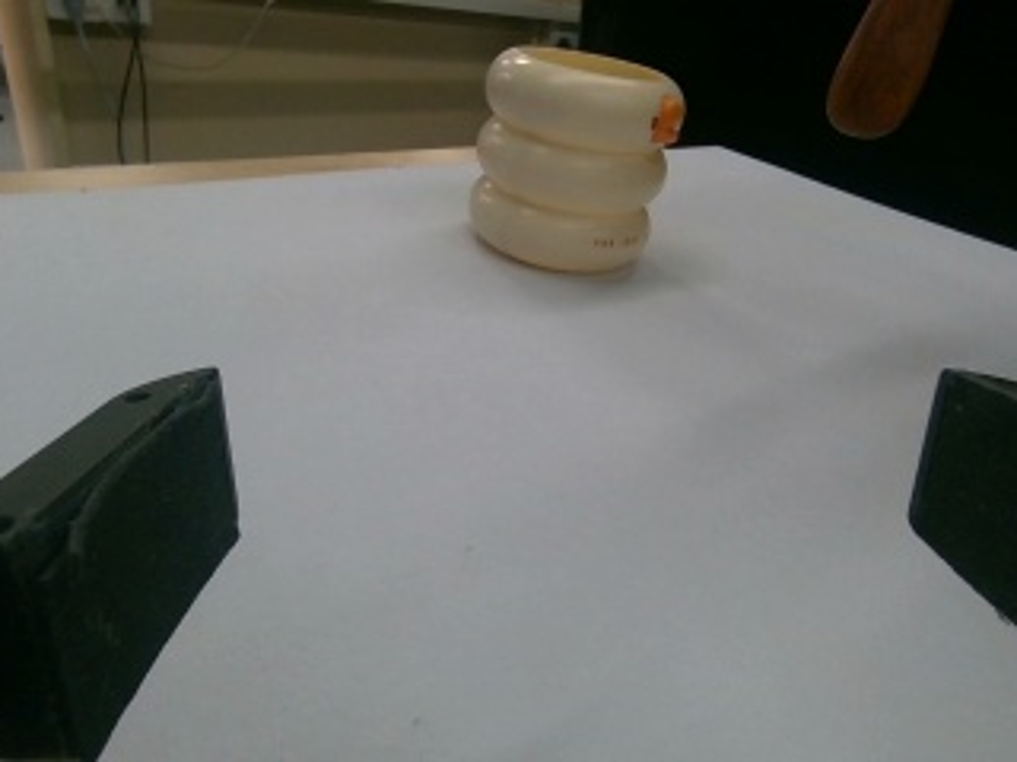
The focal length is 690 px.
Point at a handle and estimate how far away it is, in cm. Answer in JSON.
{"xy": [894, 42], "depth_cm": 24.6}
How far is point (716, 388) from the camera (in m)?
0.29
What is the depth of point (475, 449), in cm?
23.3
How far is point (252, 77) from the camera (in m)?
1.48
